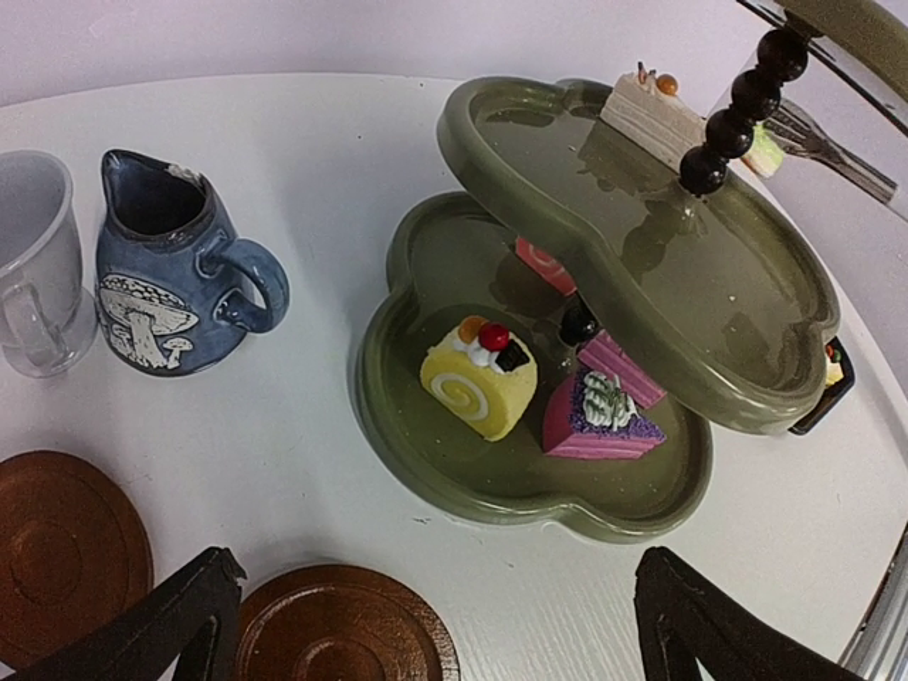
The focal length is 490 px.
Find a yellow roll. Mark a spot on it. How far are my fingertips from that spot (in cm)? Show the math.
Where the fingertips would meet: at (440, 582), depth ≈ 9.3 cm
Yellow roll: at (478, 376), depth ≈ 23.8 cm
Forward = object depth − fingertip depth = 23.8 − 9.3 = 14.5 cm
Right of the fingertips ≈ 1.9 cm
Down from the fingertips ≈ -3.1 cm
Total distance = √(forward² + right² + down²) = √(14.5² + 1.9² + (-3.1)²) = 14.9 cm
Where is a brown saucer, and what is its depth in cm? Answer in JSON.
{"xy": [341, 632], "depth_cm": 18.4}
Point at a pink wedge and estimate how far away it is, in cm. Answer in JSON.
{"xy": [596, 416], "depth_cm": 25.6}
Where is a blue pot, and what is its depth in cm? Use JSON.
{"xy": [163, 270], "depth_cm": 18.9}
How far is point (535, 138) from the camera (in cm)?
22.3
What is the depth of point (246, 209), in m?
0.31
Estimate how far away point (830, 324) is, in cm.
19.5
